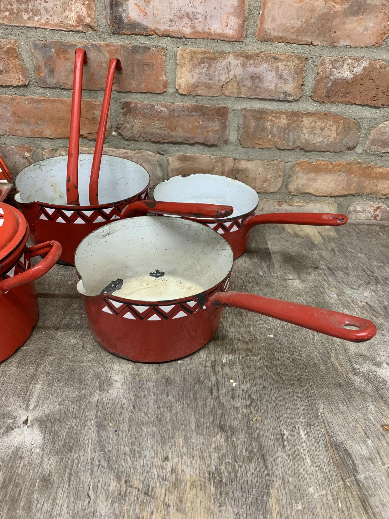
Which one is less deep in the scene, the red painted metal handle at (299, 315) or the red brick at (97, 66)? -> That's the red painted metal handle.
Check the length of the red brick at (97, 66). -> I make the red brick at (97, 66) about 0.192m.
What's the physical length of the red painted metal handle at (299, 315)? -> Around 0.166m, longest side.
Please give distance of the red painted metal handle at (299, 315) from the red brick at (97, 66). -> Around 0.481m.
